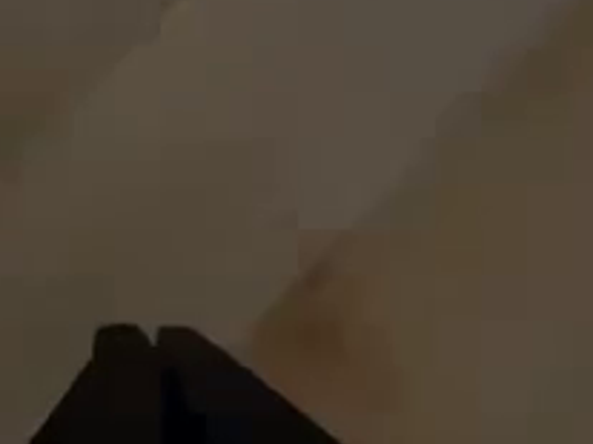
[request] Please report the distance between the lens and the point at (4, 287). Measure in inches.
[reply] 5.4 in.
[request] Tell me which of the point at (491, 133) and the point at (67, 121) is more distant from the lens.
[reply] The point at (491, 133).
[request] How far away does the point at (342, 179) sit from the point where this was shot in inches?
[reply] 6.2 in.
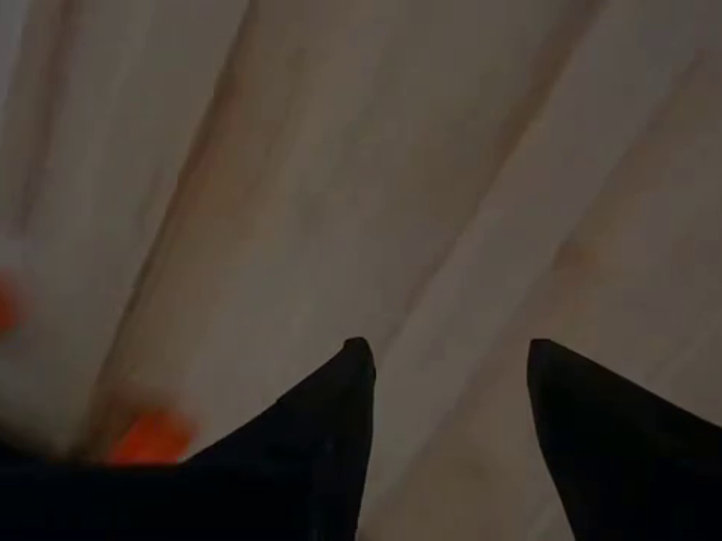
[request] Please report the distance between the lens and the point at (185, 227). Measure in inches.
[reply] 10.4 in.
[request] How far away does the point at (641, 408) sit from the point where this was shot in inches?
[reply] 2.6 in.
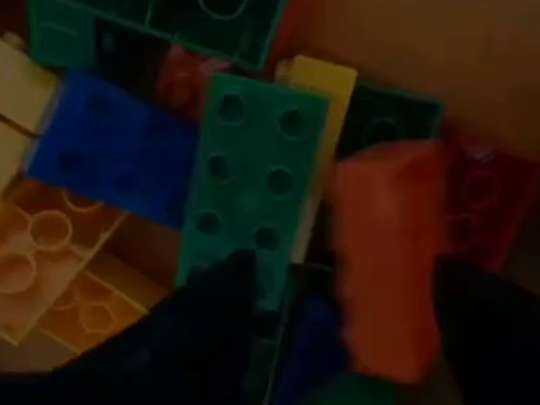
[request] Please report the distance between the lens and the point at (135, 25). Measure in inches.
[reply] 5.2 in.
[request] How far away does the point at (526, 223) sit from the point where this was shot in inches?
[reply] 6.7 in.
